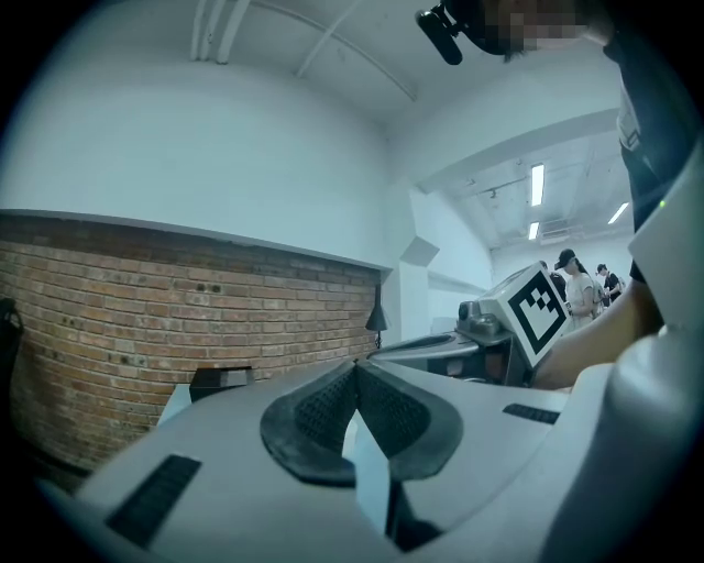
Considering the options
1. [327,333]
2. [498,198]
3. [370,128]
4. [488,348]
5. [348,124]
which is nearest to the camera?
[488,348]

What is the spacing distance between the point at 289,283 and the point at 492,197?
11.426ft

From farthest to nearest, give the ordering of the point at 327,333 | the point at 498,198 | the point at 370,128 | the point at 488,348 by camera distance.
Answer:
1. the point at 498,198
2. the point at 370,128
3. the point at 327,333
4. the point at 488,348

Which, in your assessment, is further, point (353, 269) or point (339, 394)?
point (353, 269)

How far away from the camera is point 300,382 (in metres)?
0.070

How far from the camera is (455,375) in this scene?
0.121m

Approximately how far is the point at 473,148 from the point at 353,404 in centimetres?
149.4

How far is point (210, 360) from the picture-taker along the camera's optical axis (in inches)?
21.99

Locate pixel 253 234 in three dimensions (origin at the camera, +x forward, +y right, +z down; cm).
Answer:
(64.0, -43.4, -19.3)

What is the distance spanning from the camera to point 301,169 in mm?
820

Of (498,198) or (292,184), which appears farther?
(498,198)

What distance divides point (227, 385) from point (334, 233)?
86.8 centimetres

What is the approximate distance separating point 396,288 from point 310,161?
101.6 cm

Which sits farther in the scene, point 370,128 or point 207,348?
point 370,128

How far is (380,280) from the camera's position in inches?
50.91

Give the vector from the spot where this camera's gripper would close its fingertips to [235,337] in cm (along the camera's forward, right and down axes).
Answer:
(54.0, -55.3, 21.3)

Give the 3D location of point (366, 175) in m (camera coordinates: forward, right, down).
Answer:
(1.165, 0.097, -0.809)

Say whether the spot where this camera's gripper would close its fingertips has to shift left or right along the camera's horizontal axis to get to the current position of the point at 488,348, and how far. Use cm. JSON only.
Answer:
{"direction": "right", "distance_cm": 10.8}

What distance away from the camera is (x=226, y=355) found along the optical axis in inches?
23.88

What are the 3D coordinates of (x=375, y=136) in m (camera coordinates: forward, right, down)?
(1.346, 0.212, -1.420)

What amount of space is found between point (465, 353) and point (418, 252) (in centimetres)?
119.4

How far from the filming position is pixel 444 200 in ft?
7.488

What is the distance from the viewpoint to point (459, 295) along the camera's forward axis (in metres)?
2.477

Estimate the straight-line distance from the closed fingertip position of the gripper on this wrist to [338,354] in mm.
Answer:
970

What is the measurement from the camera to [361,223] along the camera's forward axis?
41.58 inches

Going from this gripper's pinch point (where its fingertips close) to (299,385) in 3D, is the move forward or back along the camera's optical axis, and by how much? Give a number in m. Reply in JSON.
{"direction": "back", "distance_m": 0.043}

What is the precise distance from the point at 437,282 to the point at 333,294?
1.499m
